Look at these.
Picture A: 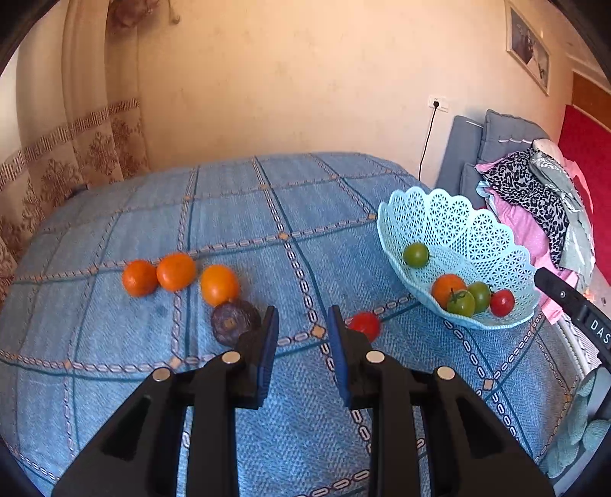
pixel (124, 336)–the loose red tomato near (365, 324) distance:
21.7 cm.
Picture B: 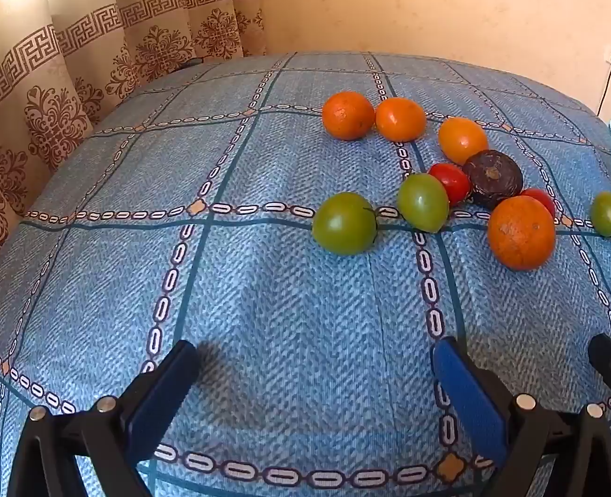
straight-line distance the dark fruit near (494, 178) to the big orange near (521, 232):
5.0 cm.
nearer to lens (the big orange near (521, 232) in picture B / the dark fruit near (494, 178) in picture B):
The big orange.
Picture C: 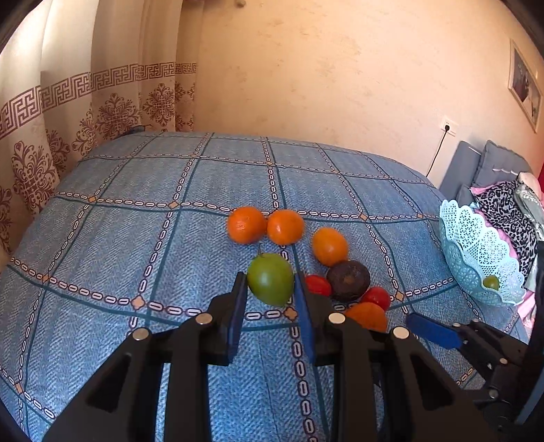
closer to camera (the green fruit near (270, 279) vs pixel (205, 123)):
The green fruit near (270, 279).
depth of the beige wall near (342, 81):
84.9 cm.
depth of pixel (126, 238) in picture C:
18.4 cm.
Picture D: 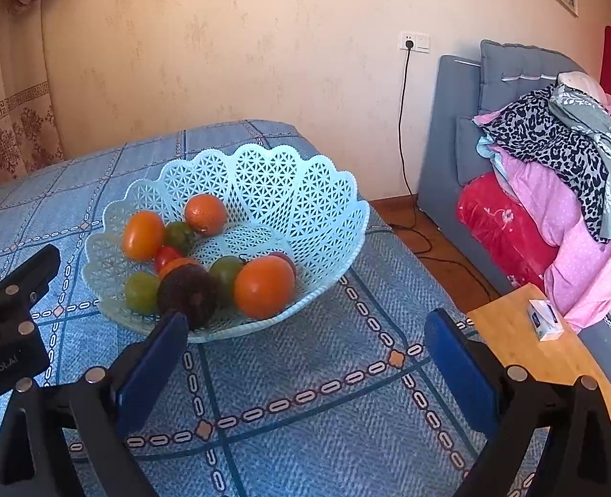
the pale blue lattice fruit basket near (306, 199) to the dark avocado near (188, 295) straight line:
14.1 cm.
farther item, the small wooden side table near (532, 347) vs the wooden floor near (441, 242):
The wooden floor.
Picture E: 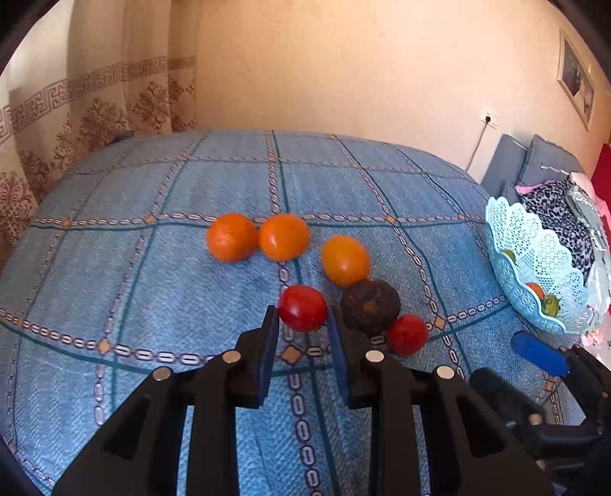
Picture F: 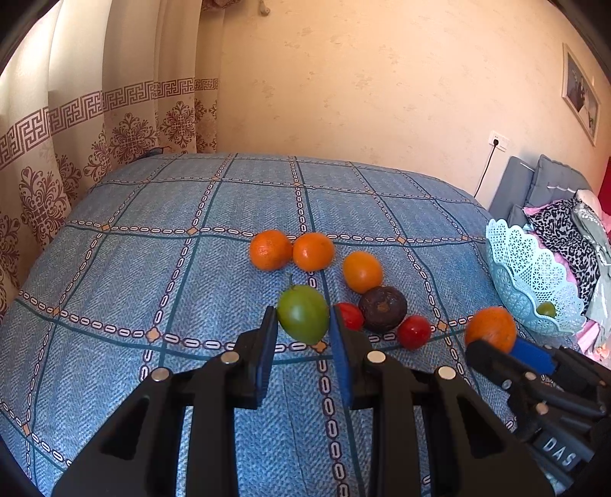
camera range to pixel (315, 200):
32.1 cm.
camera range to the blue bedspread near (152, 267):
19.1 cm.
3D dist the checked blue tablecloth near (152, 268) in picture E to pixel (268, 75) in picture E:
94.3 cm.
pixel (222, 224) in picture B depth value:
15.3 cm.
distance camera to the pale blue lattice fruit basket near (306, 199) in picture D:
26.0 cm.
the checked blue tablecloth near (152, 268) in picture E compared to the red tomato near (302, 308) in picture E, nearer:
The red tomato.
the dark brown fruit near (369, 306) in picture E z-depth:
14.4 cm.
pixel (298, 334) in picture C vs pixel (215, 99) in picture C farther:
Pixel (215, 99) in picture C.
